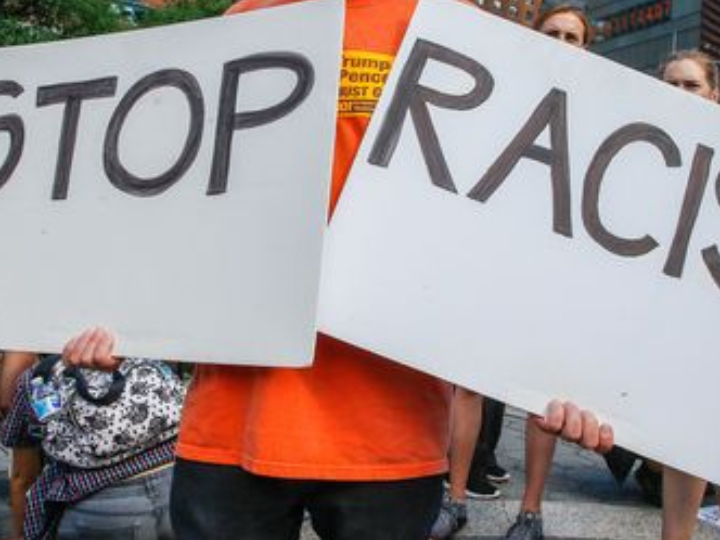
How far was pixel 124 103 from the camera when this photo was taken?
5.93ft

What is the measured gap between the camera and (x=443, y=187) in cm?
164

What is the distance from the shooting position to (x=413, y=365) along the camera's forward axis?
62.2 inches

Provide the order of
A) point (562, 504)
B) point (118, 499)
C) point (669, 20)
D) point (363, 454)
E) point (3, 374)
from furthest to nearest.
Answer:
1. point (669, 20)
2. point (562, 504)
3. point (3, 374)
4. point (118, 499)
5. point (363, 454)

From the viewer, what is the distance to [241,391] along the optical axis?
1.68m

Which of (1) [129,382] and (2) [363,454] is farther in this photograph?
(1) [129,382]

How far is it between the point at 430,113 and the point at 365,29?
0.22 m

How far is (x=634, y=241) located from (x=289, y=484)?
77cm

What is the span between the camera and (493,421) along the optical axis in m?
4.78

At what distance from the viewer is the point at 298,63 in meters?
1.61

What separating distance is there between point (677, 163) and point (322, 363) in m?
0.79

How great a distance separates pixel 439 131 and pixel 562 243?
1.00ft

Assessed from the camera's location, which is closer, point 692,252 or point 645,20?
point 692,252

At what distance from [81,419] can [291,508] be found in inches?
54.9

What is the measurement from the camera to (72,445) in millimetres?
2887

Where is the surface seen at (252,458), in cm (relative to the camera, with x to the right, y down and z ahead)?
(-18, 31, 159)

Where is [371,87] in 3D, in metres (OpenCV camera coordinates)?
(0.02, -0.33, 1.68)

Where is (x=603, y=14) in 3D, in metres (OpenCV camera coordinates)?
(13.45, -14.11, 50.46)

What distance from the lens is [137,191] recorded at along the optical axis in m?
1.74

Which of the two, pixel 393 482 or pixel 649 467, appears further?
pixel 649 467

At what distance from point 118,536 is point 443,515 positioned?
144 centimetres

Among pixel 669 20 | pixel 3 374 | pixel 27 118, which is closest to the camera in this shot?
pixel 27 118

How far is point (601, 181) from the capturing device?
1.74m
